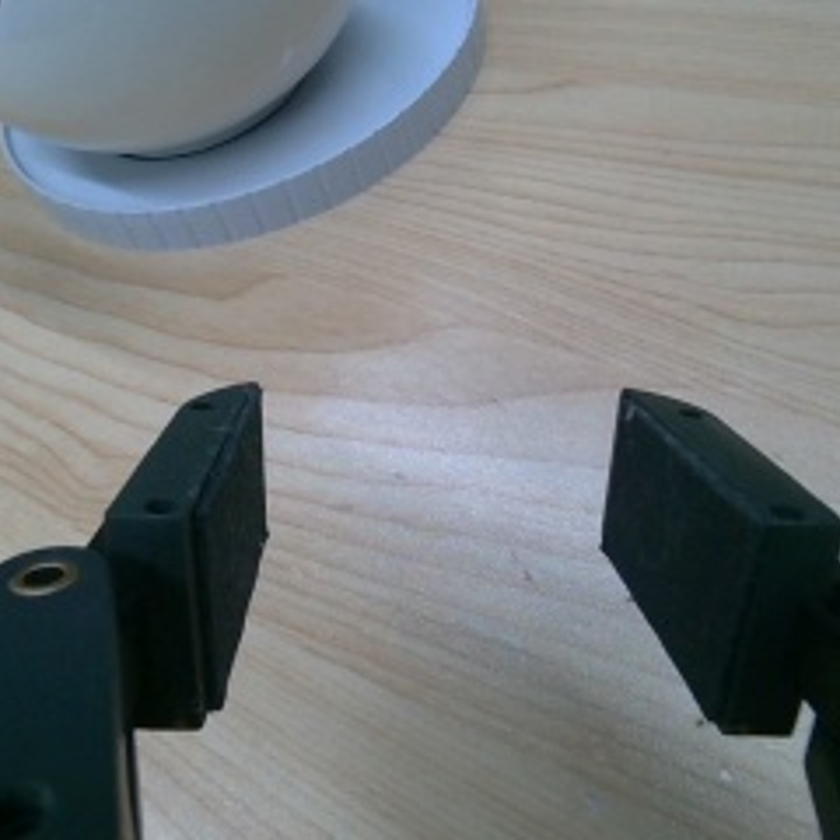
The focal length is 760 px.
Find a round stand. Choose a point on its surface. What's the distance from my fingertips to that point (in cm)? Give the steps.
Where the fingertips would meet: at (436, 463), depth ≈ 11.2 cm
Round stand: at (386, 89), depth ≈ 22.2 cm
Ahead = object depth - fingertip depth = 22.2 - 11.2 = 11.0 cm
Right of the fingertips ≈ -0.6 cm
Down from the fingertips ≈ -10.3 cm
Total distance = √(ahead² + right² + down²) = √(11.0² + (-0.6)² + (-10.3)²) = 15.1 cm
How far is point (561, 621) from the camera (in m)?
0.145
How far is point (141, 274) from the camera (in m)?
0.224
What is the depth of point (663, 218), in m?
0.192
